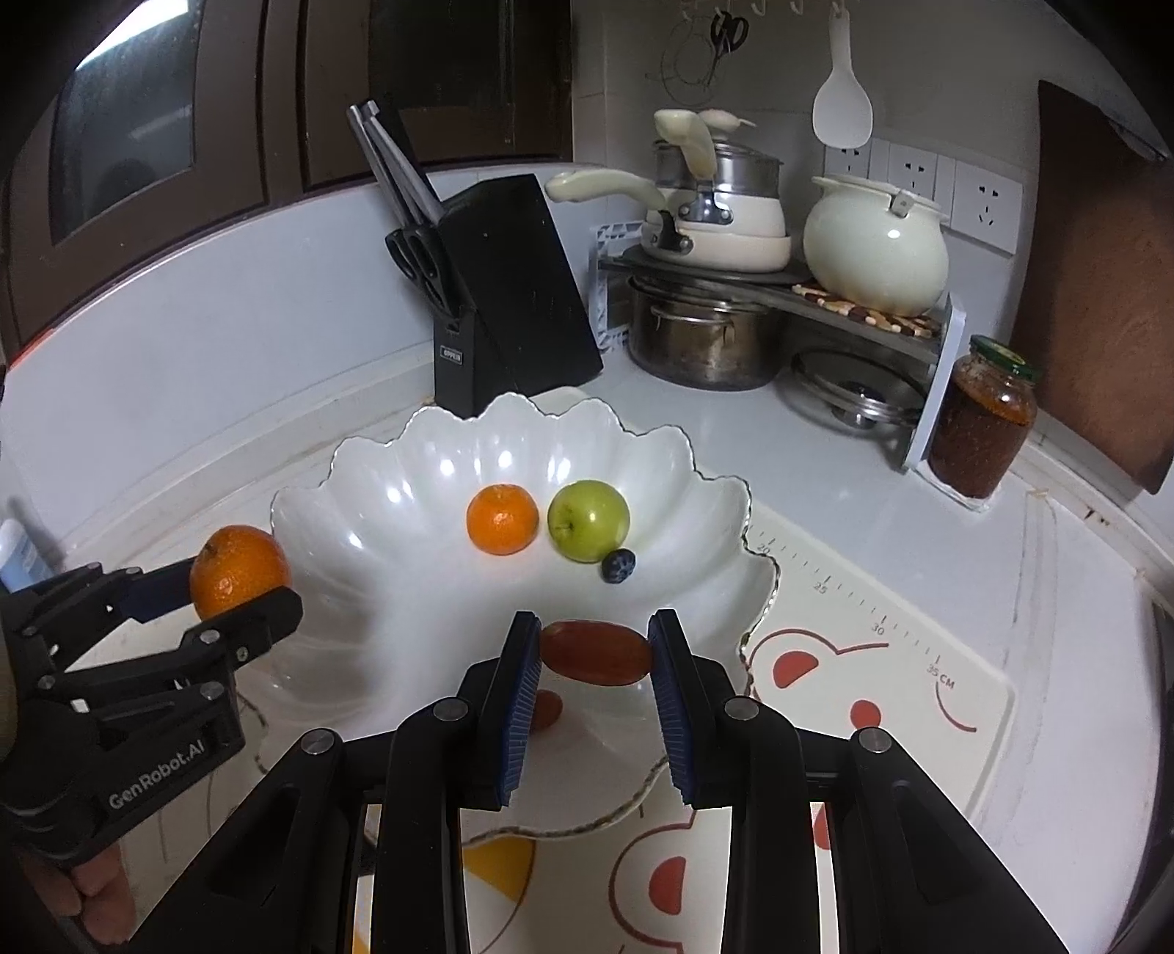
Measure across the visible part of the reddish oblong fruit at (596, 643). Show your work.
True size ≈ 1.7 cm
Edge pixels: (591, 684), (600, 621)
Apparent size = √((600 - 591)² + (684 - 621)²) = 64 px
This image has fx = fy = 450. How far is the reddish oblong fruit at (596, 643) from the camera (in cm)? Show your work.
Distance from the camera = focal length × true size / apparent size = 450 × 1.7 / 64 = 12.0 cm
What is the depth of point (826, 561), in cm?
28.5
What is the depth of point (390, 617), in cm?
24.6
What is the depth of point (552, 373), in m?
0.44
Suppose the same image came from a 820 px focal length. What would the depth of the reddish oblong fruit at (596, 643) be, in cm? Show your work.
Distance from the camera = focal length × true size / apparent size = 820 × 1.7 / 64 = 21.8 cm
